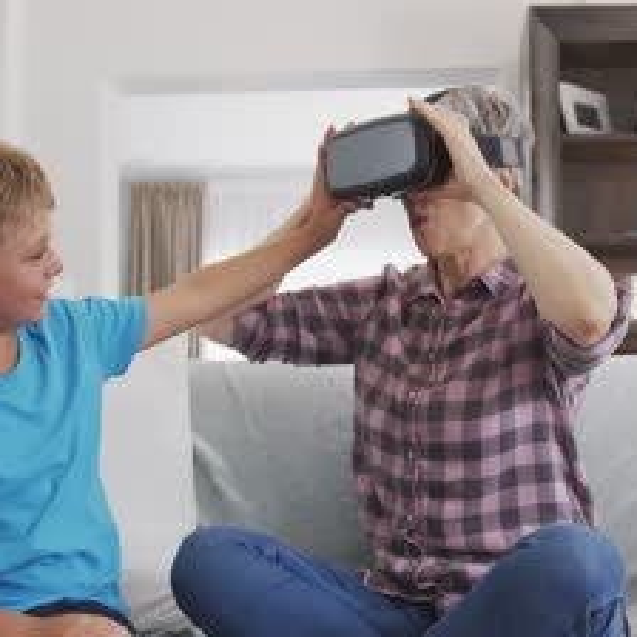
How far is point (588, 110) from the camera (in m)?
3.789
